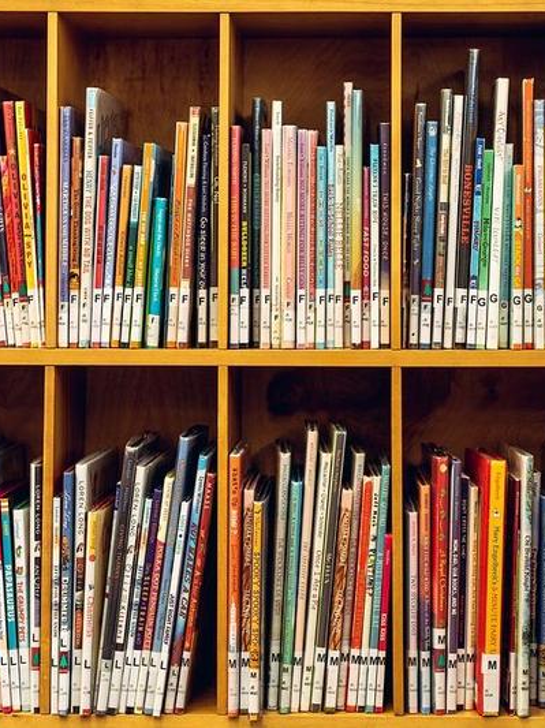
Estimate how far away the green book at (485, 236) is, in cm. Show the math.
Edge pixels: (488, 148), (480, 348)
Real size ≈ 31.2 cm
Size in pixels = √((488 - 480)² + (348 - 148)²) = 200 px
Focal length ≈ 920 px
Distance = focal length × real size / size in pixels = 920 × 31.2 / 200 = 143.5 cm
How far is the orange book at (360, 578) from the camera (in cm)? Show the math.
Edge pixels: (369, 476), (351, 711)
Real size ≈ 36.7 cm
Size in pixels = √((369 - 351)² + (711 - 476)²) = 236 px
Distance = focal length × real size / size in pixels = 920 × 36.7 / 236 = 143.1 cm
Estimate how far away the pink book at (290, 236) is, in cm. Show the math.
Edge pixels: (292, 126), (290, 348)
Real size ≈ 34.9 cm
Size in pixels = √((292 - 290)² + (348 - 126)²) = 222 px
Distance = focal length × real size / size in pixels = 920 × 34.9 / 222 = 144.6 cm
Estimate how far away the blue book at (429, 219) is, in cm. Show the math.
Edge pixels: (432, 119), (425, 348)
Real size ≈ 35.6 cm
Size in pixels = √((432 - 425)² + (348 - 119)²) = 229 px
Distance = focal length × real size / size in pixels = 920 × 35.6 / 229 = 143.0 cm
